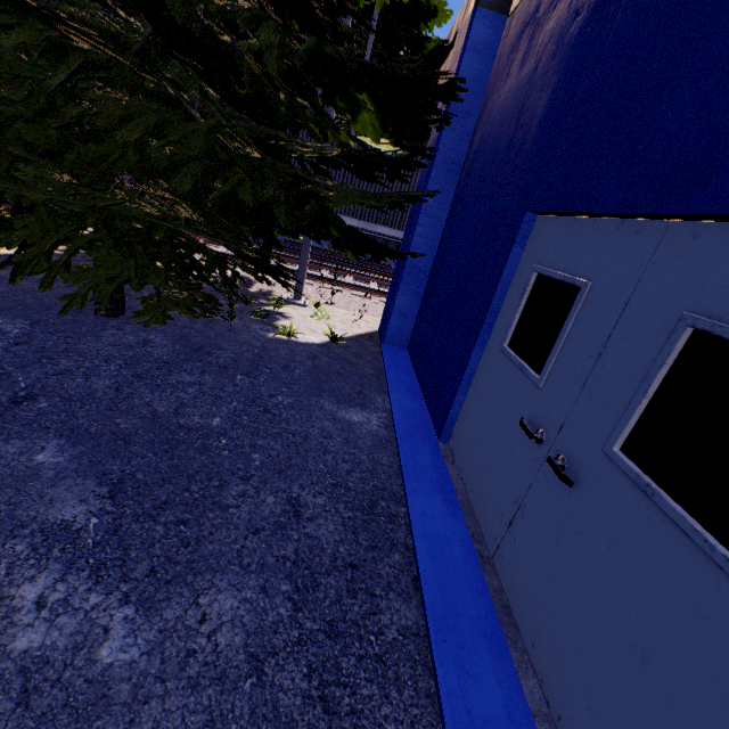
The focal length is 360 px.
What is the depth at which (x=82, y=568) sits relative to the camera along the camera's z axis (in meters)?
2.09

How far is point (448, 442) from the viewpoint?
417 cm

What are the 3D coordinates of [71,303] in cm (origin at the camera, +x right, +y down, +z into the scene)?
(-299, -62, 372)

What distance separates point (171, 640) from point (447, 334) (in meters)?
3.93

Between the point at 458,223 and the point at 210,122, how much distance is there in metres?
3.44

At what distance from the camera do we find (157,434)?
3244 millimetres

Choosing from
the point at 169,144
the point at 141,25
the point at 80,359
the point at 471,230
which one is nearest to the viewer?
the point at 169,144

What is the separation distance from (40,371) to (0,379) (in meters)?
0.30

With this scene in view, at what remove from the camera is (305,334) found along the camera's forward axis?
648 cm

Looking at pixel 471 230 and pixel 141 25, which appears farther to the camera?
pixel 471 230

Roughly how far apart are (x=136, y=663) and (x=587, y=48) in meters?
4.91

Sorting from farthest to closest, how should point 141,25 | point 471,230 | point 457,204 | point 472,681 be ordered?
point 457,204 > point 471,230 > point 141,25 > point 472,681

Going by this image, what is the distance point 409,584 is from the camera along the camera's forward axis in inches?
98.0

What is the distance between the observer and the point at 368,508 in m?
3.04

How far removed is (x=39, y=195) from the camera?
1673mm

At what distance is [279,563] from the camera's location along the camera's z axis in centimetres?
241

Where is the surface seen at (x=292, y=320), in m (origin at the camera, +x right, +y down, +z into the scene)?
(-1.39, -0.84, 6.98)

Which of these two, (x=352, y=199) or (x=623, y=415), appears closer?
(x=623, y=415)

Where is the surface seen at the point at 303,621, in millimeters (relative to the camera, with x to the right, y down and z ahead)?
(-354, 1491, 2115)

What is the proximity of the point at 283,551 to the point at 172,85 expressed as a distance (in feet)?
12.2

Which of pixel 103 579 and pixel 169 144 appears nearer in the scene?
pixel 103 579

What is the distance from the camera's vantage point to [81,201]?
1.98 m

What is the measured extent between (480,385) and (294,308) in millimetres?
5097
